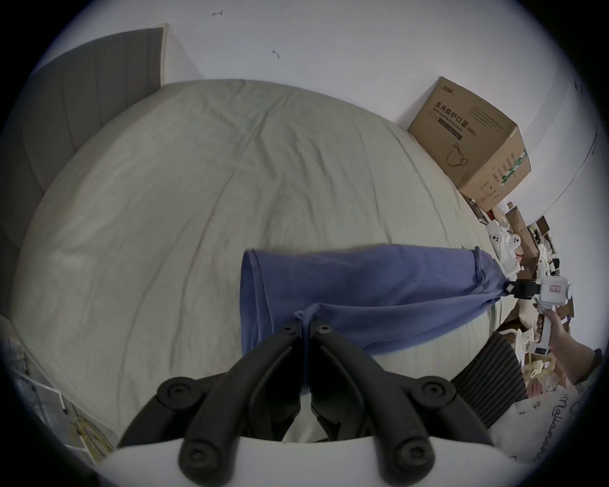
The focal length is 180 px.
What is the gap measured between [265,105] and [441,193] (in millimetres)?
629

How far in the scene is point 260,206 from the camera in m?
0.23

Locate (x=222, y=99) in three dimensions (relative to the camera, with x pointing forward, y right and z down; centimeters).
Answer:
(40.3, -25.6, -45.2)

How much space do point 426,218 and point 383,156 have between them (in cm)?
21.9

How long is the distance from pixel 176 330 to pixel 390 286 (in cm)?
23.5

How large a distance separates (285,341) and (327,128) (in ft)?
1.71

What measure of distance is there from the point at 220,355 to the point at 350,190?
0.30m

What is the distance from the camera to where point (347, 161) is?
0.36 metres

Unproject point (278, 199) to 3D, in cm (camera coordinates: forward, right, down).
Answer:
(23.9, -3.5, -6.1)

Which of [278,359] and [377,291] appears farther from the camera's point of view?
[377,291]

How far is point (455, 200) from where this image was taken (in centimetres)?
52.1

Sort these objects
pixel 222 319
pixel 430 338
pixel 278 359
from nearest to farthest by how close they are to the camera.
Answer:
pixel 278 359 → pixel 222 319 → pixel 430 338

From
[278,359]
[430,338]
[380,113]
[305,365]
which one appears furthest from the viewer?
[380,113]

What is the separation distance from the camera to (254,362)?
61mm

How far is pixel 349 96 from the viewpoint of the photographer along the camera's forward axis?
0.77 meters

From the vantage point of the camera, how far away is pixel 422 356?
180 millimetres

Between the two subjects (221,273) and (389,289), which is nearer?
(221,273)

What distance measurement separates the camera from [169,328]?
0.405 ft

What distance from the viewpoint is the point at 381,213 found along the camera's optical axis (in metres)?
0.29

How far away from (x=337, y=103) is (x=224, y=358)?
959 mm

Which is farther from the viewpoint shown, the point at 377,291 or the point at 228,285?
the point at 377,291

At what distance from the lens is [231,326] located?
14.6cm

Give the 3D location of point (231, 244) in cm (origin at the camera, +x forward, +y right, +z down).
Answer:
(18.7, -8.0, 0.0)
